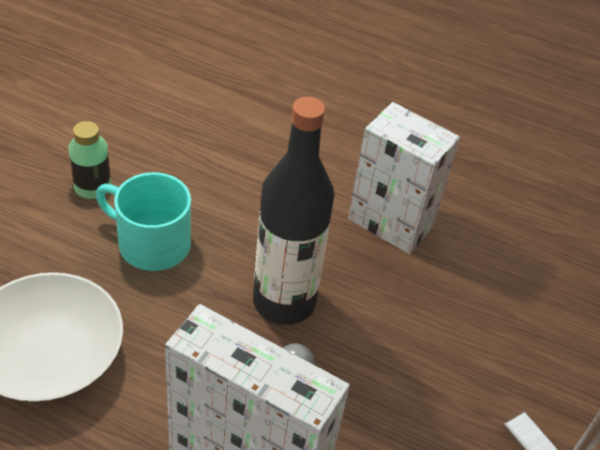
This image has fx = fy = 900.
How wide does the hand have to open to take the bottle at pixel <88, 159>?
1. 4.5 cm
2. 2.2 cm
1

Determine the physical width of the mug at pixel <151, 209>.
1. 16.4 cm
2. 9.0 cm
3. 4.9 cm
2

Using depth, how far is the box at pixel <401, 176> from the mug at pixel <151, 209>?
1. 31.5 cm
2. 18.7 cm
1

I'd like to know the width of the box at pixel <401, 176>.
1. 75.3 cm
2. 20.9 cm
3. 39.7 cm
4. 11.0 cm
4

